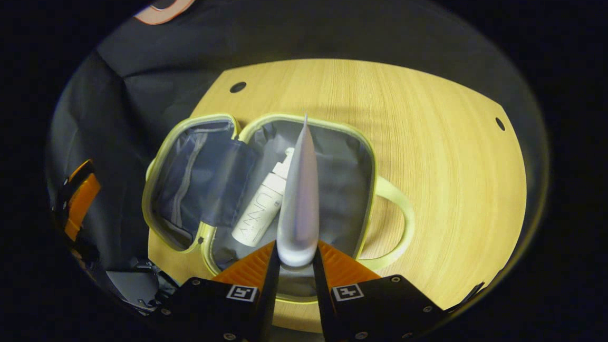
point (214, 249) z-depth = 204 mm
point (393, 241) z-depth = 234 mm
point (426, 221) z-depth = 232 mm
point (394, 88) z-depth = 330 mm
